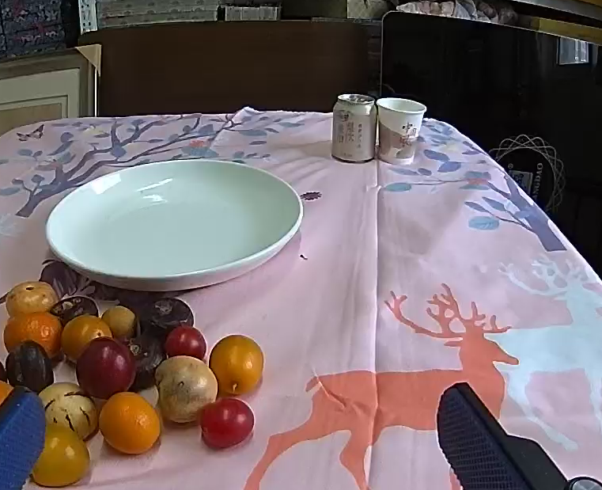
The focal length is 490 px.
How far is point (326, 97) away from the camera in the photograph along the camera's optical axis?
1.43 metres

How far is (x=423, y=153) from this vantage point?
72.2 cm

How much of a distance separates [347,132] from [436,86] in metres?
0.78

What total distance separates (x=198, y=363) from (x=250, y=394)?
45 millimetres

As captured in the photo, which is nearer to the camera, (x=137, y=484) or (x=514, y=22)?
(x=137, y=484)

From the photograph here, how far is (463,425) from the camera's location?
10.0 centimetres

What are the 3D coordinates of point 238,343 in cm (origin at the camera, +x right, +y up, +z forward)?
(-4.0, -6.5, 31.3)

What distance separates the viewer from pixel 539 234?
499mm

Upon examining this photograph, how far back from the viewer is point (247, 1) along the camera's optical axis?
1.44 metres

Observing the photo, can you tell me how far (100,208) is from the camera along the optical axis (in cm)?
51.3

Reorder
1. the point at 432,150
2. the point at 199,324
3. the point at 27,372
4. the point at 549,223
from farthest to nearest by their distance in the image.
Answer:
the point at 432,150, the point at 549,223, the point at 199,324, the point at 27,372

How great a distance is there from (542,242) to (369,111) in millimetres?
309

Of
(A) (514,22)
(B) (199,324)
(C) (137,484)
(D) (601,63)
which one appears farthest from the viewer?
(A) (514,22)

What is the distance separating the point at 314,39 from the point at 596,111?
36.77 inches

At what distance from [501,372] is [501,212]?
0.877ft

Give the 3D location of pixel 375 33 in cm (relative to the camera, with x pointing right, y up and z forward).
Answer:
(23.4, 62.8, 135.5)

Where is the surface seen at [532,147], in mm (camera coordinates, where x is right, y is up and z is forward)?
(731, 301, 1385)

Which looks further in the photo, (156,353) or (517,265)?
(517,265)

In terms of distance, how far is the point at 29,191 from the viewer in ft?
1.91

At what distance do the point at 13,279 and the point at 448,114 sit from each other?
1260 millimetres

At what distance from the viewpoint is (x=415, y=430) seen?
0.28 meters

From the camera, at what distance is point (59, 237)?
431 mm

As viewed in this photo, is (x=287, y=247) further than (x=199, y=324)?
Yes
